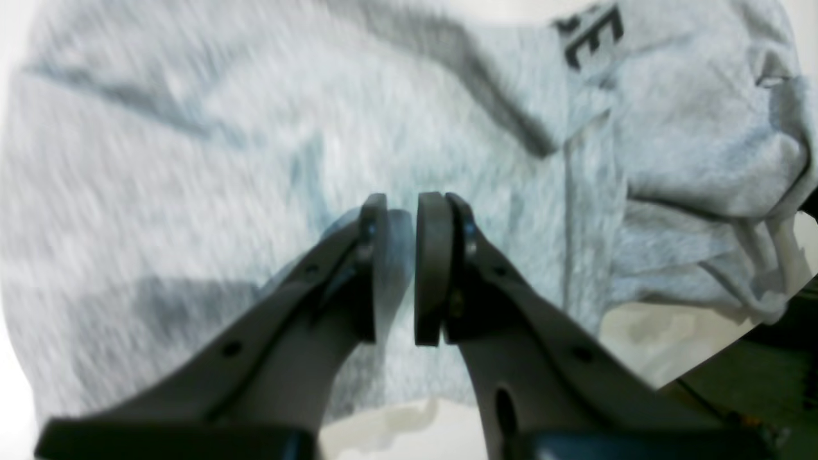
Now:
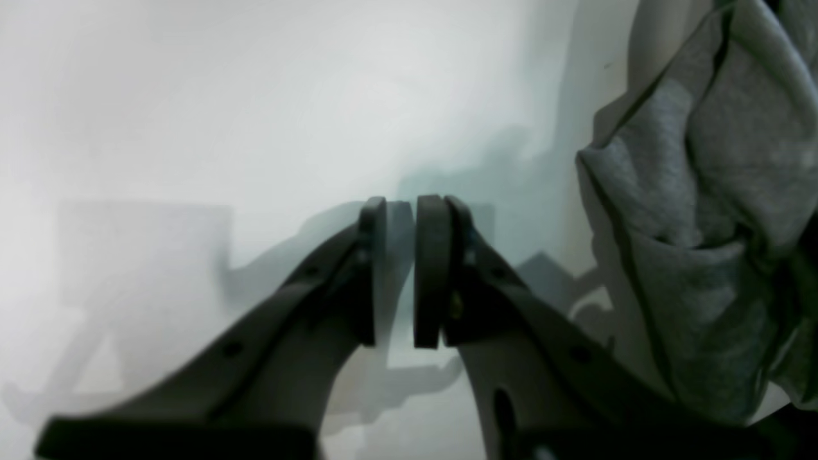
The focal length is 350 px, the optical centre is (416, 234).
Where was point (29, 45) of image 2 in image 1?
out of view
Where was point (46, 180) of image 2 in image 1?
out of view
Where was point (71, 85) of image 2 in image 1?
out of view
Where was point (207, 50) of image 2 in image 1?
out of view
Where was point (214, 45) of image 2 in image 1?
out of view
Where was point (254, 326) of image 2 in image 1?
on the gripper
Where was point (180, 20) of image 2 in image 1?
out of view
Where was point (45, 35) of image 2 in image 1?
out of view
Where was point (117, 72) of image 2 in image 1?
out of view
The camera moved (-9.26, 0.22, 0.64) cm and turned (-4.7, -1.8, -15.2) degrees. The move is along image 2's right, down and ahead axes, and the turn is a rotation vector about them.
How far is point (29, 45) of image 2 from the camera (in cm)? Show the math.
Same point in image 1: out of view, so can't triangulate
Depth: about 10.5 cm
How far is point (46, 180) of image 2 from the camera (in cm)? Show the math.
Same point in image 1: out of view, so can't triangulate
Depth: about 11.4 cm
